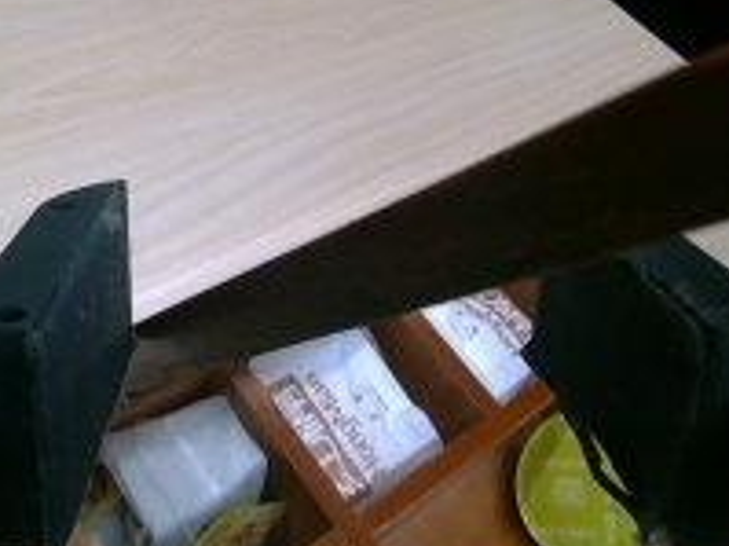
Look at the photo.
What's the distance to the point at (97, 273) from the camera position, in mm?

81 mm.

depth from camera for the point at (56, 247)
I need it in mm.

77 mm.

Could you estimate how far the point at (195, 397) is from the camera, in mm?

231 mm.

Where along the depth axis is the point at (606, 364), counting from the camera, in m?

0.089 m.

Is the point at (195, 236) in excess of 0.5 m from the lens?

No.

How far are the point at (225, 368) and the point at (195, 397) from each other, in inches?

0.5 in.

